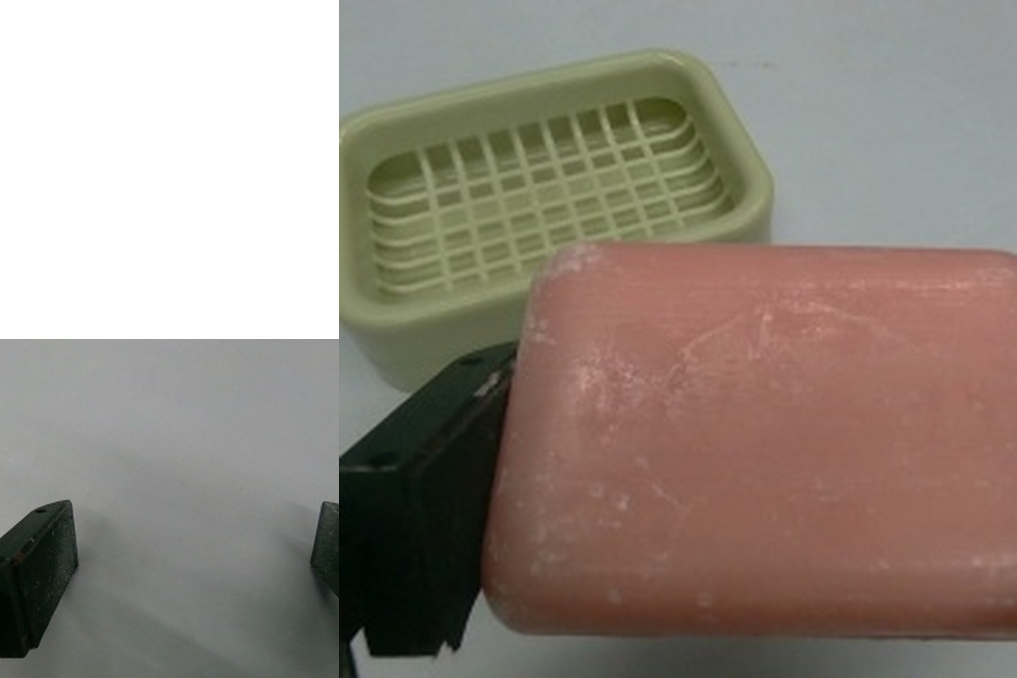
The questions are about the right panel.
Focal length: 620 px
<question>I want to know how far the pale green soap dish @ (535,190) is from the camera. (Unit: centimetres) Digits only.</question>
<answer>19.4</answer>
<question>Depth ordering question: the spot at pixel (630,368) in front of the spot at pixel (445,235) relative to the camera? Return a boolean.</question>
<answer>true</answer>
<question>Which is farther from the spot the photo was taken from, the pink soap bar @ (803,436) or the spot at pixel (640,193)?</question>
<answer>spot at pixel (640,193)</answer>
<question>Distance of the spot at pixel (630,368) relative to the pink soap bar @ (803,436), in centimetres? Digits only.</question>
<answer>2.0</answer>
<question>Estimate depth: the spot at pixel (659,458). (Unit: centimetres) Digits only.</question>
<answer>6.4</answer>
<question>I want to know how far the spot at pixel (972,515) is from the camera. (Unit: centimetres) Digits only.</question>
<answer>6.0</answer>
